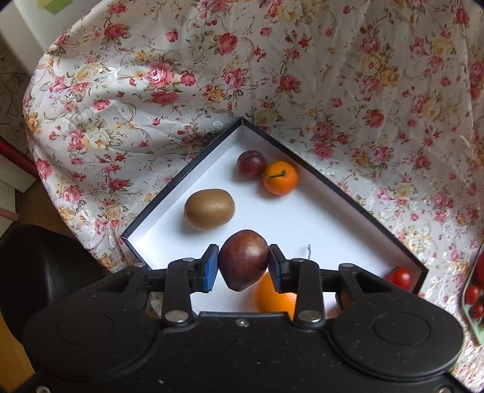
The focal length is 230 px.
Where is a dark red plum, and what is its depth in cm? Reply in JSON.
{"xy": [243, 260], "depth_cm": 12.6}
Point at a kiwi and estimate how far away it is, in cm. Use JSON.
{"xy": [209, 209], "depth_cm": 23.4}
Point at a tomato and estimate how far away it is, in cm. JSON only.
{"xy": [400, 277], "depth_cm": 21.5}
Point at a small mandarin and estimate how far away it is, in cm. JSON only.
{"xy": [280, 177], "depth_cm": 25.8}
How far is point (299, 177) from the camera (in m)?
0.282
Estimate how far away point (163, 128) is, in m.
0.238
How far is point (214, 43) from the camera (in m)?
0.179
